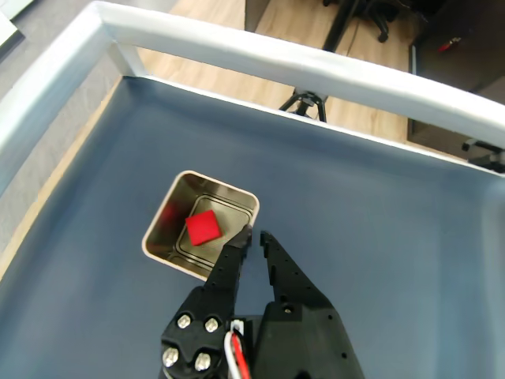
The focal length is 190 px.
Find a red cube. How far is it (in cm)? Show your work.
Pixel: (202, 225)
Edge pixels: (188, 232), (217, 223)
Size in the image = √((217 − 188)² + (232 − 223)²) = 30 px
Actual size ≈ 3.5 cm
Depth = focal length × actual size / size in the image = 190 × 3.5 / 30 = 22.2 cm
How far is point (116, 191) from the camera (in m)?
0.255
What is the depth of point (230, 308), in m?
0.081
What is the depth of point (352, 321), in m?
0.213
